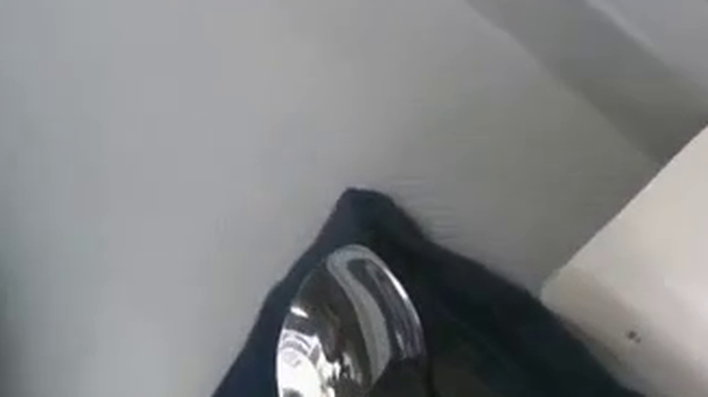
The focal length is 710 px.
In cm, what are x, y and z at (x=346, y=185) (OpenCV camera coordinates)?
(-0.2, -0.2, 14.2)

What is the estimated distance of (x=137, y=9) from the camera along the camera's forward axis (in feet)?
0.50

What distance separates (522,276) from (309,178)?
47mm

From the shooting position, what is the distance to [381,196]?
5.41 inches

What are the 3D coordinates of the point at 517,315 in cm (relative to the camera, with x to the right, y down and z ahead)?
(3.0, 2.1, 12.7)

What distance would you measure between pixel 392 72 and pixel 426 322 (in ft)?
0.15

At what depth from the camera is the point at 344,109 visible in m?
0.14

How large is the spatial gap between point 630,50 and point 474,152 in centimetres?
3.3

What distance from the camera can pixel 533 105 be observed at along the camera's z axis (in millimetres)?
126

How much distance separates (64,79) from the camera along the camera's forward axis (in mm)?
165

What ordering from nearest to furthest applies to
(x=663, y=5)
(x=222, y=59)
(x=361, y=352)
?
(x=663, y=5) < (x=361, y=352) < (x=222, y=59)

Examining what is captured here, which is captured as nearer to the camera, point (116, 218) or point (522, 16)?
point (522, 16)

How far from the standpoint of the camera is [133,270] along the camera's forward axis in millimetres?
167

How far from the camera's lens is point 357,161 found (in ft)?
0.46

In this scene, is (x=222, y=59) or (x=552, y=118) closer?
(x=552, y=118)

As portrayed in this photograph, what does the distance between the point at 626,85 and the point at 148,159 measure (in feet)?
0.33

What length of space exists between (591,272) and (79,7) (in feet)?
0.40

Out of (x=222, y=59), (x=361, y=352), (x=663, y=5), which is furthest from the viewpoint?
(x=222, y=59)

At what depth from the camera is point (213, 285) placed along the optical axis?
0.16 meters

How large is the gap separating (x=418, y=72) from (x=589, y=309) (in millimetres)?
53

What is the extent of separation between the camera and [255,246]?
15.3cm

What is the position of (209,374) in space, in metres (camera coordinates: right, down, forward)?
(-0.034, 0.042, 0.164)

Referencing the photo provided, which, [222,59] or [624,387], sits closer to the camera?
[624,387]
